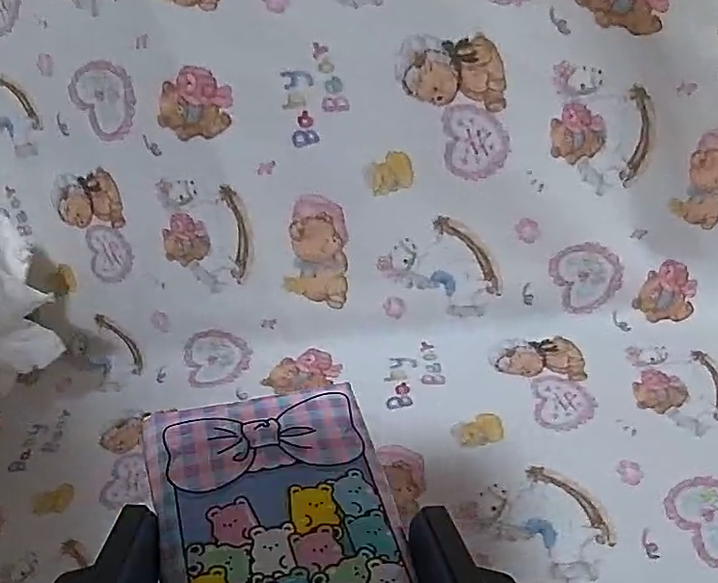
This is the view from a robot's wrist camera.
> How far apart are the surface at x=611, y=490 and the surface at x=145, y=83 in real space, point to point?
23.0 centimetres
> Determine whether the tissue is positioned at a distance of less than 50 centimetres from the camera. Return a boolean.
True
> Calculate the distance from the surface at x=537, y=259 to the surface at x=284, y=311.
11.0 centimetres
